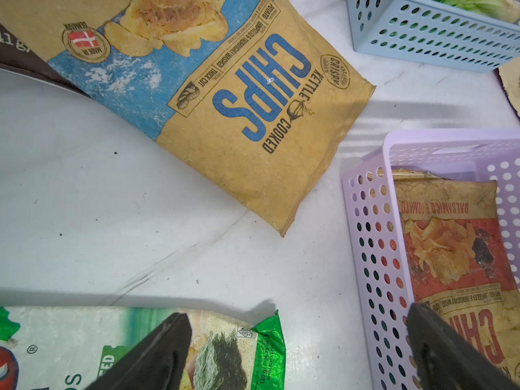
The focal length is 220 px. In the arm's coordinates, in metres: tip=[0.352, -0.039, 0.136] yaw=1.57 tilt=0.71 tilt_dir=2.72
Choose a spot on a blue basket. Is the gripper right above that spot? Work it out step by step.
Blue basket: pixel (428, 31)
Going straight down, the gripper lands at: (243, 274)
Offset right in the image ≈ 0.196 m
Offset up in the image ≈ 0.253 m
Image right, in the arm's axes = (cos(yaw), sin(yaw)) = (cos(1.57), sin(1.57)) = (0.001, 1.000)
Image up, in the arm's axes = (-sin(yaw), cos(yaw)) = (-1.000, 0.001)
Move = offset right × image right + offset up × image up = 0.196 × (0.001, 1.000) + 0.253 × (-1.000, 0.001) = (-0.253, 0.196) m
Target = tip + move = (0.352, -0.039) + (-0.253, 0.196) = (0.099, 0.157) m
Distance to move = √((-0.253)² + 0.196²) = 0.320 m
Lined up (within 0.02 m)? 0.320 ≥ 0.02, so no
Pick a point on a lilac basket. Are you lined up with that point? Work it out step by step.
Lilac basket: pixel (508, 156)
Going straight down, the gripper lands at: (243, 274)
Offset right in the image ≈ 0.334 m
Offset up in the image ≈ 0.130 m
Image right, in the arm's axes = (cos(yaw), sin(yaw)) = (cos(1.57), sin(1.57)) = (0.001, 1.000)
Image up, in the arm's axes = (-sin(yaw), cos(yaw)) = (-1.000, 0.001)
Move = offset right × image right + offset up × image up = 0.334 × (0.001, 1.000) + 0.130 × (-1.000, 0.001) = (-0.130, 0.334) m
Target = tip + move = (0.352, -0.039) + (-0.130, 0.334) = (0.222, 0.295) m
Distance to move = √((-0.130)² + 0.334²) = 0.358 m
Lined up (within 0.02 m)? 0.358 ≥ 0.02, so no
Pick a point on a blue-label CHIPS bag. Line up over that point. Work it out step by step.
Blue-label CHIPS bag: pixel (222, 75)
Going straight down, the gripper lands at: (243, 274)
Offset right in the image ≈ -0.028 m
Offset up in the image ≈ 0.170 m
Image right, in the arm's axes = (cos(yaw), sin(yaw)) = (cos(1.57), sin(1.57)) = (0.001, 1.000)
Image up, in the arm's axes = (-sin(yaw), cos(yaw)) = (-1.000, 0.001)
Move = offset right × image right + offset up × image up = -0.028 × (0.001, 1.000) + 0.170 × (-1.000, 0.001) = (-0.170, -0.028) m
Target = tip + move = (0.352, -0.039) + (-0.170, -0.028) = (0.182, -0.067) m
Distance to move = √((-0.170)² + (-0.028)²) = 0.172 m
Lined up before the move (within 0.02 m)? 0.172 ≥ 0.02, so no
